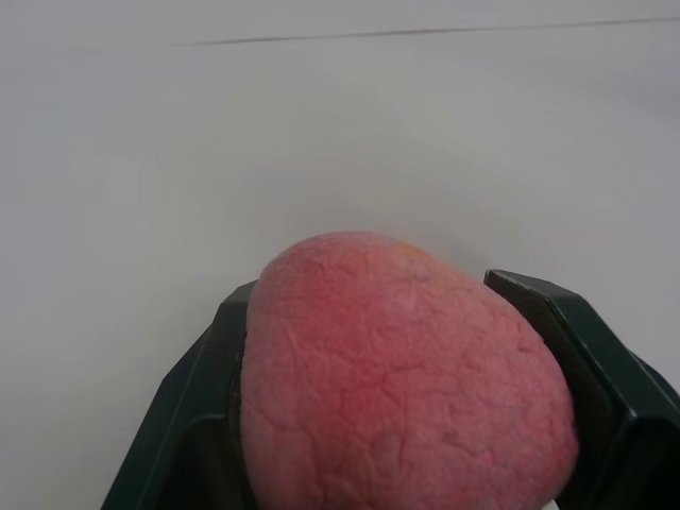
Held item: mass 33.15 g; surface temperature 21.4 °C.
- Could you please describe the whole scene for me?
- A rounded, pinkish-red object with a wrinkled, slightly fuzzy surface, resembling a peach, sits between two dark gripper jaws. Behind it is a plain, pale grey-white surface with a thin dark line running across near the top.
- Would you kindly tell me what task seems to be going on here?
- The gripper seems to be grasping or holding a piece of fruit, or something that looks like one.
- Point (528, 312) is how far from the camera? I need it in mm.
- Approx. 74 millimeters
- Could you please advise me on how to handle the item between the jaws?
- Grip it gently and evenly, without squeezing.
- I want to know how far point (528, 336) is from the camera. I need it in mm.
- Approx. 63 millimeters
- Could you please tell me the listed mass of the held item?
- The listed mass of the held item is 33.15 g.
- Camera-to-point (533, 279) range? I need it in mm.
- Approx. 84 millimeters
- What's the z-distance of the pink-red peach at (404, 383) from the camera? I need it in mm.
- Approx. 54 millimeters
